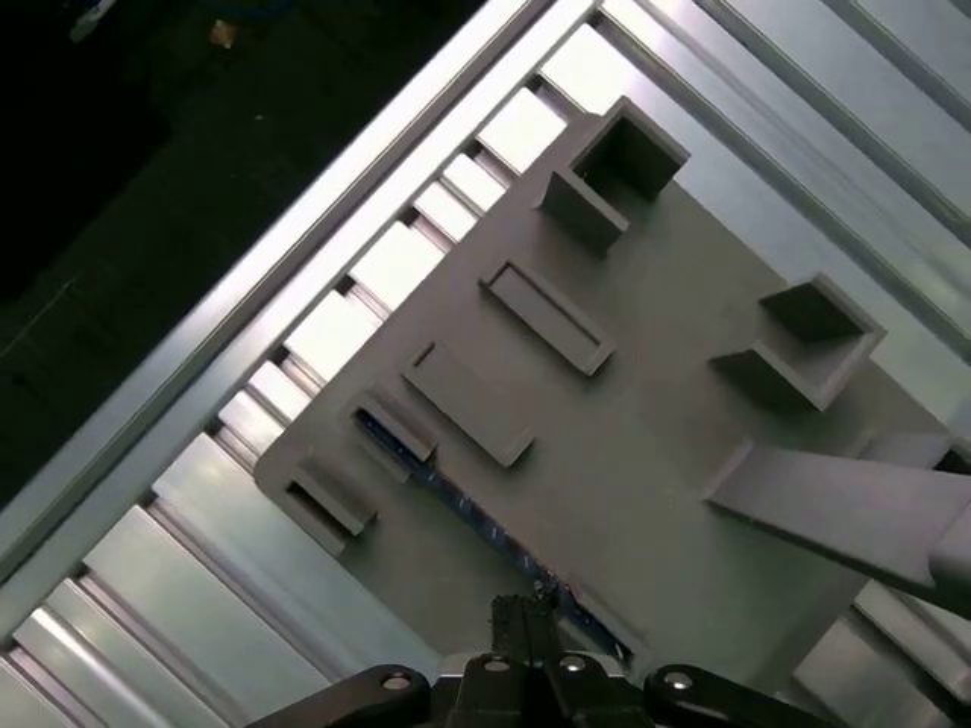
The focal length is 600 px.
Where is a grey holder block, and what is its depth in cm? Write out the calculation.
Pixel: (524, 291)
Edges: (498, 269), (605, 362)
Apparent size = sqrt((605 - 498)^2 + (362 - 269)^2) = 142 px
Actual size: about 5.5 cm
Distance from the camera = focal length * actual size / apparent size = 600 * 5.5 / 142 = 23.2 cm
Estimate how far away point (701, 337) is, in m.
0.24
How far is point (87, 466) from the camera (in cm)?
24.1
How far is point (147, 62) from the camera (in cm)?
107.1
